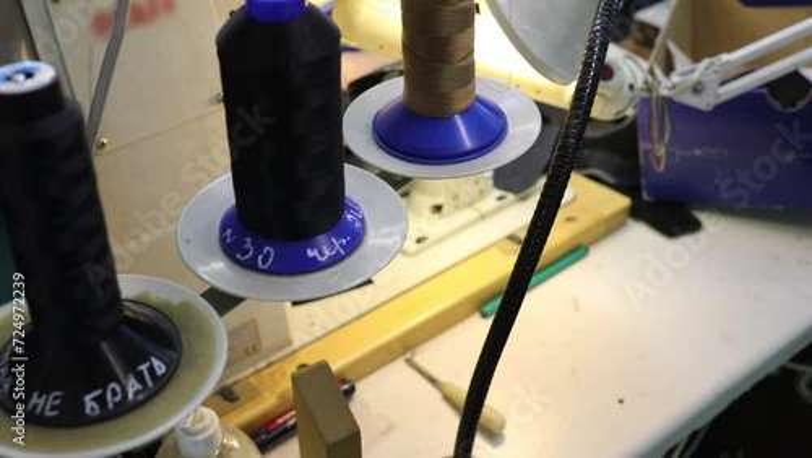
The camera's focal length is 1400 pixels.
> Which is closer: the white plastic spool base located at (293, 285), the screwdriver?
the white plastic spool base
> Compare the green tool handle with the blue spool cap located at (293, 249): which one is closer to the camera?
the blue spool cap
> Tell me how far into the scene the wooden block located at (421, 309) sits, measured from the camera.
around 46.3 in
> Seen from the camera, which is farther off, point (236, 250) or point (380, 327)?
point (380, 327)
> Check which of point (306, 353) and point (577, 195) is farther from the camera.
point (577, 195)
